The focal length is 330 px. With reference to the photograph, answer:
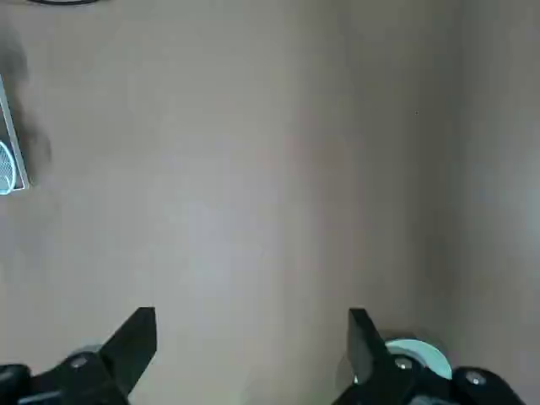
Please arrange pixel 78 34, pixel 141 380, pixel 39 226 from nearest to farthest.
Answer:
pixel 78 34 → pixel 39 226 → pixel 141 380

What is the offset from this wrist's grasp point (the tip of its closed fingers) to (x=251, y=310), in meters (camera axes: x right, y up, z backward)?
(-0.032, -0.156, -0.494)

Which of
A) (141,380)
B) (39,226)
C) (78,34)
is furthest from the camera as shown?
(141,380)

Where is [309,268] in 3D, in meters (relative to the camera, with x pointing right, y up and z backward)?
(0.073, -0.119, -0.636)

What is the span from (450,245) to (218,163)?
0.473 m

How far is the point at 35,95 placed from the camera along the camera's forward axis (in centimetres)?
57.1

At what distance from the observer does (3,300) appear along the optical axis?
638mm

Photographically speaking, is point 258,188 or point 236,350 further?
point 236,350

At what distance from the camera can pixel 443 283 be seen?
0.646 metres

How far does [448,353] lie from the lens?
67.4cm

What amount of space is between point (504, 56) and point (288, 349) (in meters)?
0.676

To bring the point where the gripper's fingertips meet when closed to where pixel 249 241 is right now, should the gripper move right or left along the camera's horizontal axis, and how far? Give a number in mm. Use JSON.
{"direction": "left", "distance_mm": 34}

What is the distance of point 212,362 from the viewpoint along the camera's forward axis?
67.0 centimetres

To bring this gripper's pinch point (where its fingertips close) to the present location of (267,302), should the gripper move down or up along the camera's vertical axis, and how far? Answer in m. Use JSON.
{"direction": "down", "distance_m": 0.138}

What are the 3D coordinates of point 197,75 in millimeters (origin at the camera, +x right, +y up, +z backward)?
(-128, 230, -569)

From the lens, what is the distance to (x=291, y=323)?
25.86 inches

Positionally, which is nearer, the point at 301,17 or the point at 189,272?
the point at 301,17

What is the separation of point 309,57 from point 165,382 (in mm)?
697

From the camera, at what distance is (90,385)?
0.083 meters

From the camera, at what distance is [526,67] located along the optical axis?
0.574 m

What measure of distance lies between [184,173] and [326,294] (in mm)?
358

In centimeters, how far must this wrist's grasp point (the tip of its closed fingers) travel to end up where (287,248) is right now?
47.4

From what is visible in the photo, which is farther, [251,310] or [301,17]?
[251,310]

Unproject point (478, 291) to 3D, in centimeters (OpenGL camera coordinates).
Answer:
(41.5, -16.9, -64.9)

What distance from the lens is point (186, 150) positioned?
23.31 inches

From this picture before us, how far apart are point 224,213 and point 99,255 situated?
0.844 ft

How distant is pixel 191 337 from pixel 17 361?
1.183 feet
